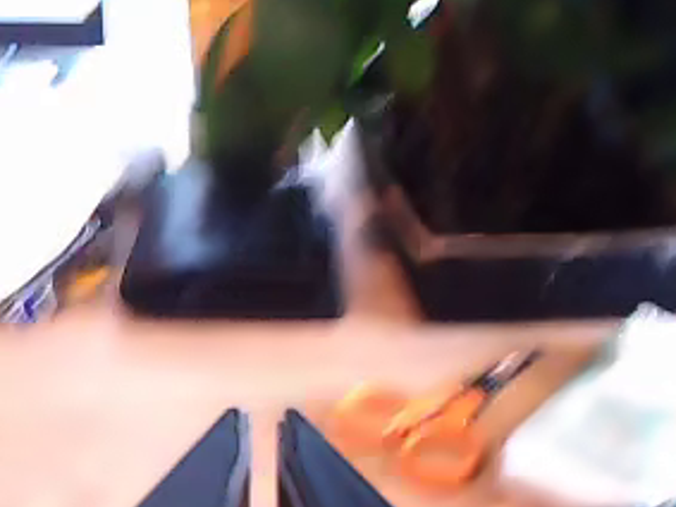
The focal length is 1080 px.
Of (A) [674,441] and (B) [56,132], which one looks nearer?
(A) [674,441]

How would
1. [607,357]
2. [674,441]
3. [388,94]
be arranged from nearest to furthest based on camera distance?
[674,441] → [607,357] → [388,94]

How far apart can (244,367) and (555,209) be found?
6.73 inches

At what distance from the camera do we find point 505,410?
0.41 m

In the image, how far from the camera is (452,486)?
370 mm

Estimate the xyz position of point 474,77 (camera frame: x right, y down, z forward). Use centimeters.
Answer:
(5.9, -7.7, 47.9)

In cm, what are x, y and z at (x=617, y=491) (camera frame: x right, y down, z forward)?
(8.6, 7.3, 34.9)

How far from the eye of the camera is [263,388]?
0.41 meters

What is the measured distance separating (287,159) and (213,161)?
0.04m

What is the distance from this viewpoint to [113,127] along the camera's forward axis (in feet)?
1.59

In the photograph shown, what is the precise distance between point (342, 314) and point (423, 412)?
0.07 metres

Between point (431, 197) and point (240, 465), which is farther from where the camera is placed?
point (431, 197)

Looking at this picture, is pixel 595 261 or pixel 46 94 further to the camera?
pixel 46 94

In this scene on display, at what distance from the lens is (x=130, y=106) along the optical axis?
539 mm

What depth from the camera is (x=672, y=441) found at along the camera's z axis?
0.36m

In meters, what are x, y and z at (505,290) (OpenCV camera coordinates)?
(0.066, 0.015, 0.442)

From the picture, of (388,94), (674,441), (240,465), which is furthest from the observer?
(388,94)

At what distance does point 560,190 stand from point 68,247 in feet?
0.74

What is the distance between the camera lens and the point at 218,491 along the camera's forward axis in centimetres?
10.7

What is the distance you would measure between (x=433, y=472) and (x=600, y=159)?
206 millimetres

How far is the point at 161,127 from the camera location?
55.8cm

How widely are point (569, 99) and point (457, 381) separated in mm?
149

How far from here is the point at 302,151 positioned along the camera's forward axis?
1.792ft
